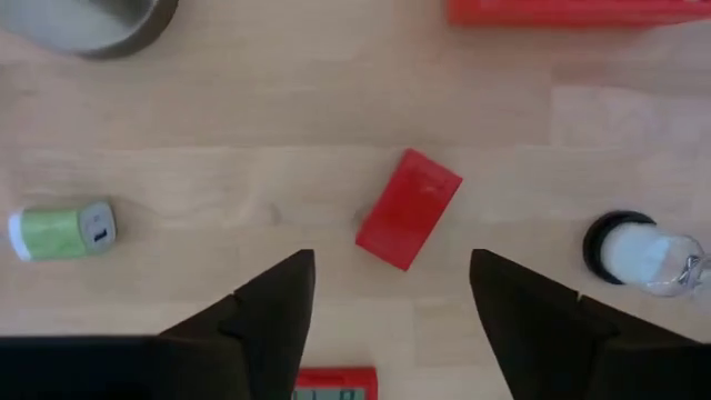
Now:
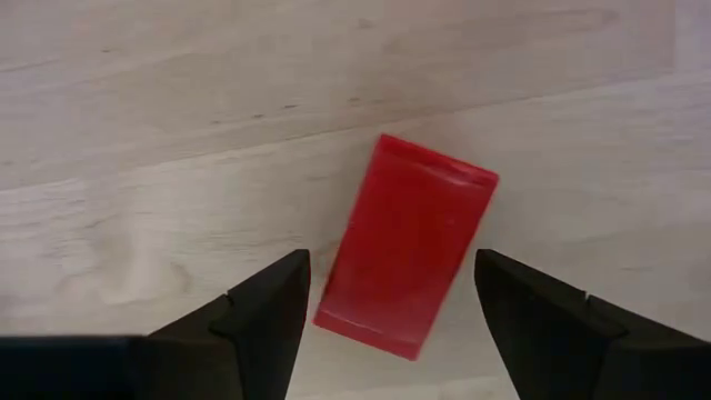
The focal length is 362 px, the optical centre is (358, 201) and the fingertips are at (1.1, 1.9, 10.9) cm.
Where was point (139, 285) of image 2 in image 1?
[246, 216]
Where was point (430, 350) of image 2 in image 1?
[414, 268]
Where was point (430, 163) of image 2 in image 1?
[431, 164]
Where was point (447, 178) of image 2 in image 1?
[437, 176]
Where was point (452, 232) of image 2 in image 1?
[435, 204]
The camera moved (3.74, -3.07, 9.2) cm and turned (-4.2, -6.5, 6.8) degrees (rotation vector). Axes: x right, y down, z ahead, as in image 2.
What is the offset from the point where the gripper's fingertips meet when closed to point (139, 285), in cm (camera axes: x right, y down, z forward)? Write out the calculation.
Match in image 1: (246, 216)
Lens distortion: small
Without the rotation = (246, 216) rotated by (4.2, 6.5, -6.8) degrees = (291, 200)
Shift in x = 291 − 139 = 152 px
Pixels from centre = 291 − 358 = -67 px
Depth = (focal length × move right − pixels from centre × move ahead) ÷ shift = (362 × 3.74 − (-67) × 9.2) ÷ 152 = (1353.88 − (-616.4)) ÷ 152 = 1970.28 ÷ 152 = 13.0 cm
Right of the camera = (x − centre x) × depth ÷ focal length = (139 − 358) × 13.0 ÷ 362 = -7.9 cm
Down from the camera = (y − centre y) × depth ÷ focal length = (285 − 201) × 13.0 ÷ 362 = 3.0 cm
From the fingertips = (right, down, depth) − fingertips = (-7.9, 3.0, 13.0) − (1.1, 1.9, 10.9) = (-9.0, 1.1, 2.1) cm
Between the fingers? no
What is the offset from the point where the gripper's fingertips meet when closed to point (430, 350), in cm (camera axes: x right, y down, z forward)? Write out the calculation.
Match in image 1: (414, 268)
Lens distortion: small
Without the rotation = (414, 268) rotated by (4.2, 6.5, -6.8) degrees = (462, 233)
Shift in y = 233 − 350 = -117 px
Pixels from centre = 233 − 201 = 32 px
Depth = (focal length × move down − pixels from centre × move ahead) ÷ shift = (362 × (-3.07) − 32 × 9.2) ÷ (-117) = (-1111.34 − 294.4) ÷ (-117) = -1405.74 ÷ (-117) = 12.0 cm
Right of the camera = (x − centre x) × depth ÷ focal length = (430 − 358) × 12.0 ÷ 362 = 2.4 cm
Down from the camera = (y − centre y) × depth ÷ focal length = (350 − 201) × 12.0 ÷ 362 = 4.9 cm
From the fingertips = (right, down, depth) − fingertips = (2.4, 4.9, 12.0) − (1.1, 1.9, 10.9) = (1.3, 3.0, 1.1) cm
Between the fingers? no
